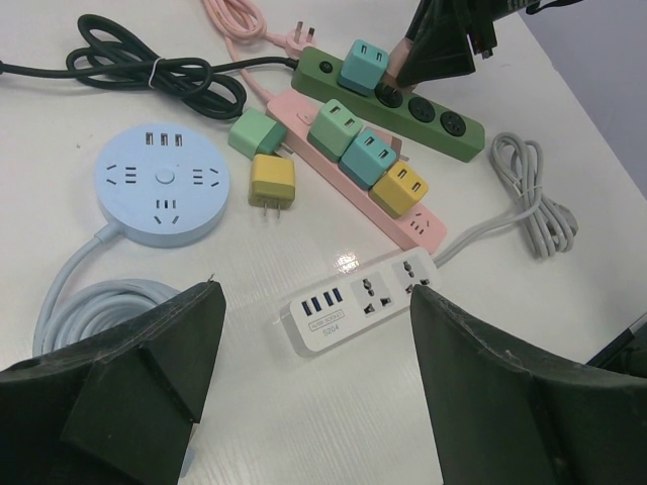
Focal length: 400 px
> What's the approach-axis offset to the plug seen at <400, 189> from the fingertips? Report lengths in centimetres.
18.8 centimetres
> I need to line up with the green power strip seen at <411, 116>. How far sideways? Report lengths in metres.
right by 0.099 metres
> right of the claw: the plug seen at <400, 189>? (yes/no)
yes
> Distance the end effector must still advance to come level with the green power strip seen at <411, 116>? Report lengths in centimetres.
32.9 centimetres
